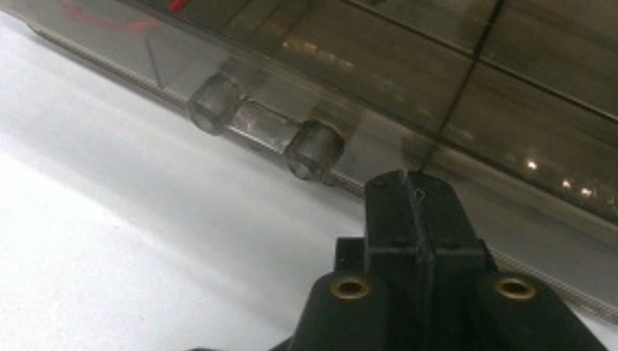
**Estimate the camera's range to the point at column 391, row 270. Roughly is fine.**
7 centimetres

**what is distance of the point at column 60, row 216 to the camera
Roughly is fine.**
16 centimetres

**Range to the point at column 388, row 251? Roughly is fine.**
7 centimetres

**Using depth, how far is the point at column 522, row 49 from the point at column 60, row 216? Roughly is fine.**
14 centimetres

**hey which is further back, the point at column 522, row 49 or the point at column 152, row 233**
the point at column 152, row 233

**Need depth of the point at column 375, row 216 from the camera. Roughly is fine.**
8 centimetres

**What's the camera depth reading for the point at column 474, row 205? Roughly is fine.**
9 centimetres

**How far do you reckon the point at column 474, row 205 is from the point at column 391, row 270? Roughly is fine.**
3 centimetres

